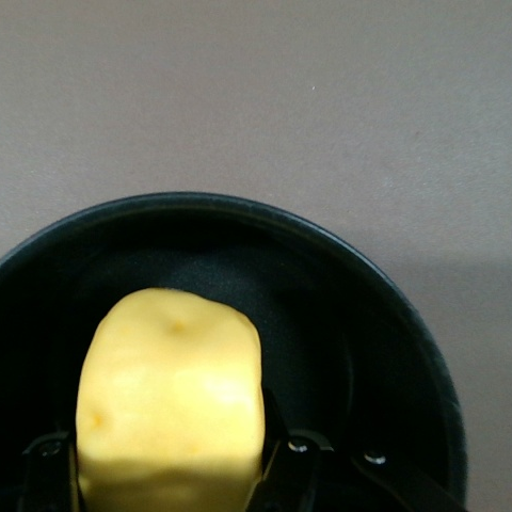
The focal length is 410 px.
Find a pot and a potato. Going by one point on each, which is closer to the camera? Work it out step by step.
Pot: pixel (9, 321), depth ≈ 15.8 cm
Potato: pixel (170, 400), depth ≈ 10.9 cm
Comparison: 10.9 < 15.8
Answer: potato
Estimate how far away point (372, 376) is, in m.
0.188
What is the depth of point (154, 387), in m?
0.110
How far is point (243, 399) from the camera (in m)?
0.112
